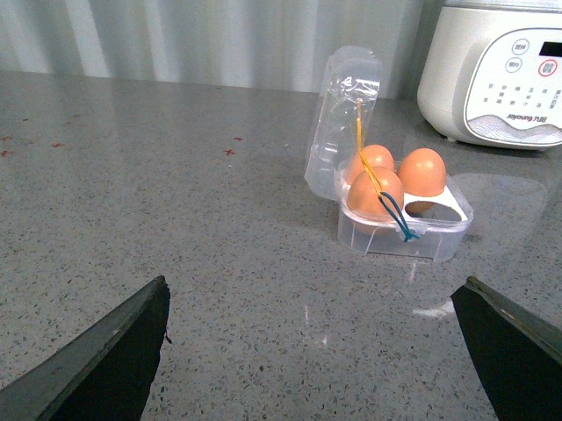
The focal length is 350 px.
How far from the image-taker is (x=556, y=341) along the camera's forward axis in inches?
2.83

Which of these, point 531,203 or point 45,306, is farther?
point 531,203

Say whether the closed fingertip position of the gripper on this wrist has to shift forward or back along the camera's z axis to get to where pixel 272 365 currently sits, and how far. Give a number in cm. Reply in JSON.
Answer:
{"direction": "forward", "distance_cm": 8.6}

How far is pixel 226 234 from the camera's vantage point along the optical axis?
0.284 m

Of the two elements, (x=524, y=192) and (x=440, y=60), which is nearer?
(x=524, y=192)

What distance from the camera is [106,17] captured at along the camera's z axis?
26.71 inches

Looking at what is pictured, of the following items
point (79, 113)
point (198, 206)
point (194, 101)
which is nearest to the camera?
point (198, 206)

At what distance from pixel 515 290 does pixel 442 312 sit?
0.067 metres

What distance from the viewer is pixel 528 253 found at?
28.6 cm

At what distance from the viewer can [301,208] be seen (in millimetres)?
325

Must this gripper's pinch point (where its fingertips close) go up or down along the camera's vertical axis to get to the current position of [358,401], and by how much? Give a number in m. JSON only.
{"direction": "down", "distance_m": 0.071}

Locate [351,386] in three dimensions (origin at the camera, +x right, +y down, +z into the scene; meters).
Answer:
(0.037, 0.088, 0.180)

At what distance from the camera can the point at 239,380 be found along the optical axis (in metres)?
0.179

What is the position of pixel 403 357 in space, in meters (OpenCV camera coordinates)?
(0.069, 0.080, 0.196)

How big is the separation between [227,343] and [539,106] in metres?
0.454

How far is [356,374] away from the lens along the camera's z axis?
7.30 inches

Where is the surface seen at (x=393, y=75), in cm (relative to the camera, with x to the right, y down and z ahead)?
(22.6, -27.9, 69.5)

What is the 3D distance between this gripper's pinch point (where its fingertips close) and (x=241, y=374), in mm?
105

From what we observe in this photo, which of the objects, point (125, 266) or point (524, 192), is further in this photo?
point (524, 192)

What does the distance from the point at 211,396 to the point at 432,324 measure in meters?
0.138

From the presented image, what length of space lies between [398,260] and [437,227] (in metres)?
0.039

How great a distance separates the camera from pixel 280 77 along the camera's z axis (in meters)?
0.714

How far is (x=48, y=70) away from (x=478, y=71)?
2.665 feet

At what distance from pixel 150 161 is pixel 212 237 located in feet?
0.544

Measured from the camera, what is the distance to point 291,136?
1.601 ft

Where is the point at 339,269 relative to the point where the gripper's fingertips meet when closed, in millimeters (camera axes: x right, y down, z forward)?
(34, 18, 154)

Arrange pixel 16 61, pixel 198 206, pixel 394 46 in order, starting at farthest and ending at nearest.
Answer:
pixel 16 61 > pixel 394 46 > pixel 198 206
